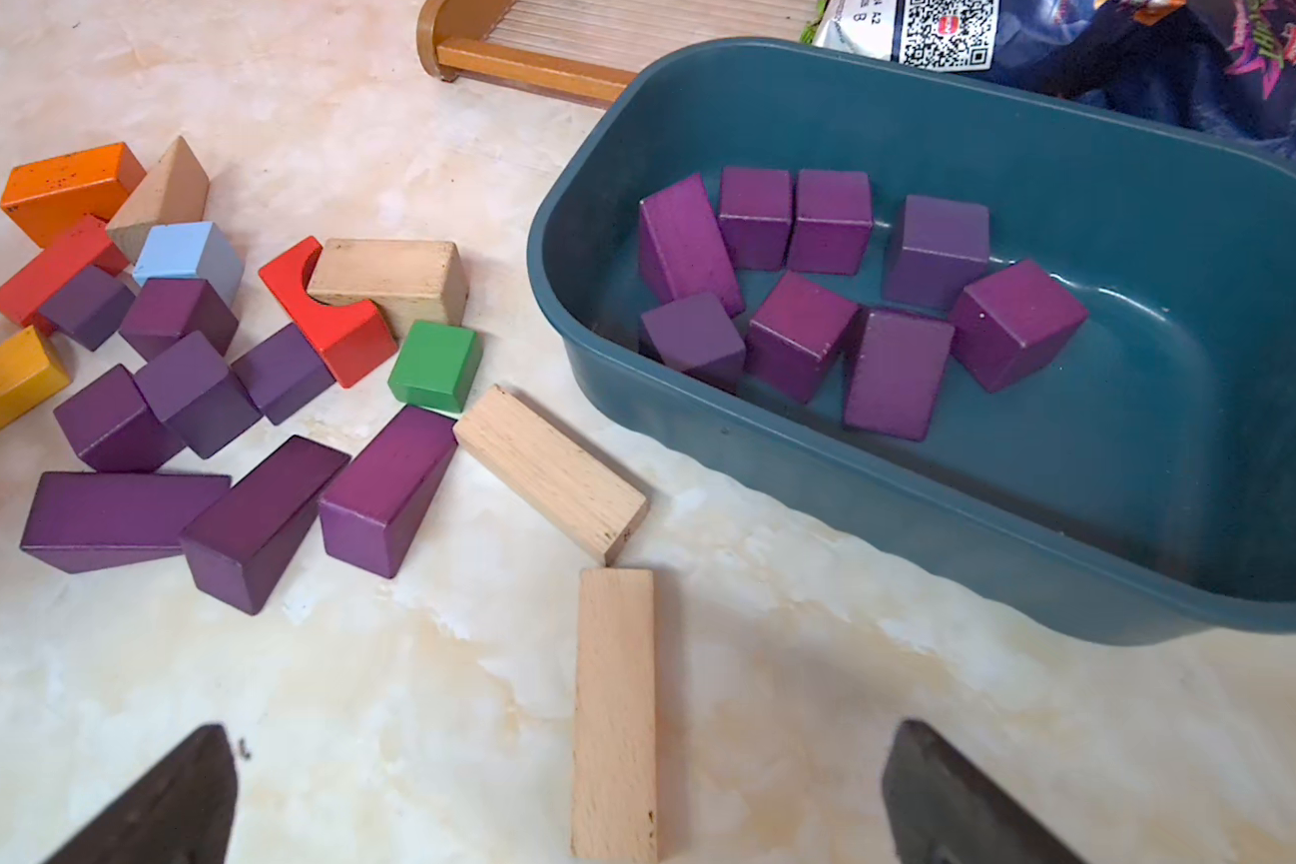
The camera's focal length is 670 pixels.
Can you estimate how long the purple brick at 378,495 is? (Unit: mm)
Answer:
63
How wide is the green block from the gripper's point of view? (Unit: mm)
Answer:
33
I'm wondering whether the purple brick at 378,495 is less wide than 22 millimetres. Reply YES or NO.
Answer:
NO
How far away from the viewer does the teal storage bin sit? (Unit: mm)
Answer:
225
Could you estimate how far the green block is from the camera? (Unit: mm)
Answer:
275
